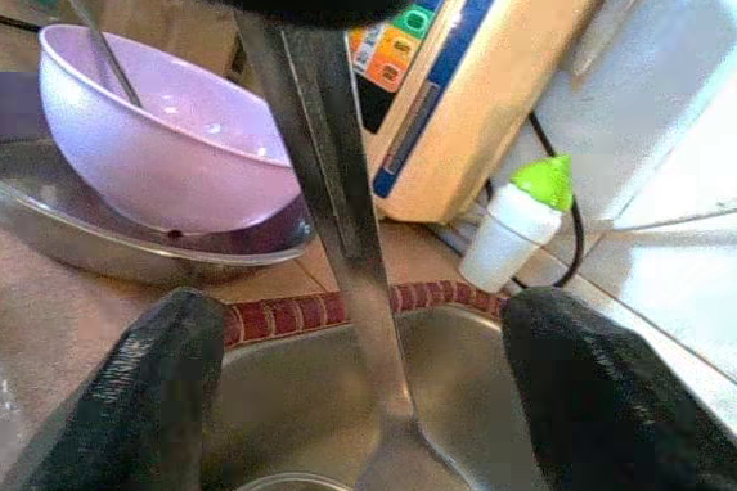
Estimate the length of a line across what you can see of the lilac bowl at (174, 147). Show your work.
Real size ~ 12.2 cm
Opposite edges: (39, 92), (296, 197)
Apparent size = sqrt((296 - 39)**2 + (197 - 92)**2) = 278 px
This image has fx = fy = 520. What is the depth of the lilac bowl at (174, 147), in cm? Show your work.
Distance from the camera = focal length * real size / apparent size = 520 * 12.2 / 278 = 22.8 cm
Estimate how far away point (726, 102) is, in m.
0.387
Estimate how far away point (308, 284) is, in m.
0.290
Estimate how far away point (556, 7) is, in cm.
34.7
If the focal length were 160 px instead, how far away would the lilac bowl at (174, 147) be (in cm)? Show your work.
Distance from the camera = focal length * real size / apparent size = 160 * 12.2 / 278 = 7.0 cm
